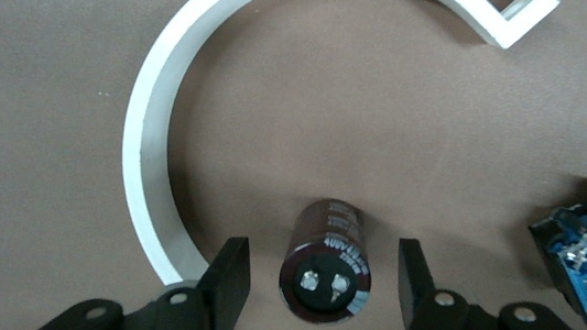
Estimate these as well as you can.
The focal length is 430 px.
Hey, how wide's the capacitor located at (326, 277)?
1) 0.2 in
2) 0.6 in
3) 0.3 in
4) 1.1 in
4

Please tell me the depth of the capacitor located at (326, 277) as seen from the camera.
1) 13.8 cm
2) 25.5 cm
1

